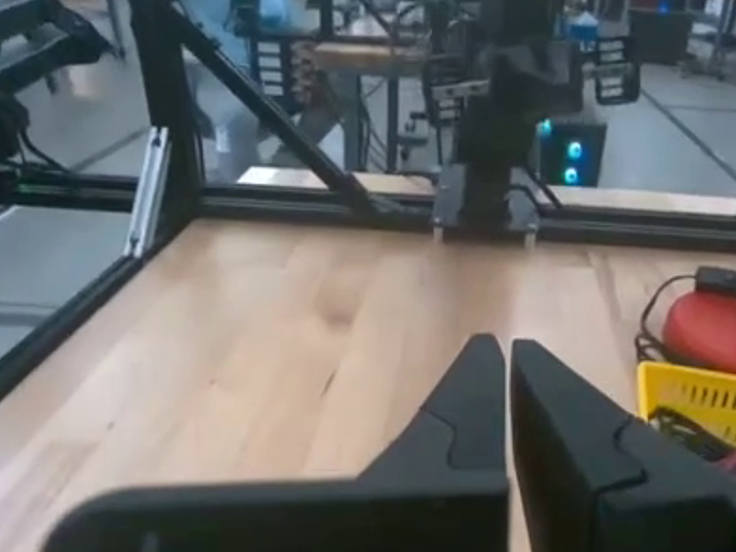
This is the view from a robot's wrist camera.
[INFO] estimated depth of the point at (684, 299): 53 centimetres.
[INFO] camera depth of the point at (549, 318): 56 centimetres.
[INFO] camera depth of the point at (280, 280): 63 centimetres.
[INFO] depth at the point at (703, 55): 479 centimetres.
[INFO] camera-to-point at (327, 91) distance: 209 centimetres.
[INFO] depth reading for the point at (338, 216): 74 centimetres.
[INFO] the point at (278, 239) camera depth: 72 centimetres.
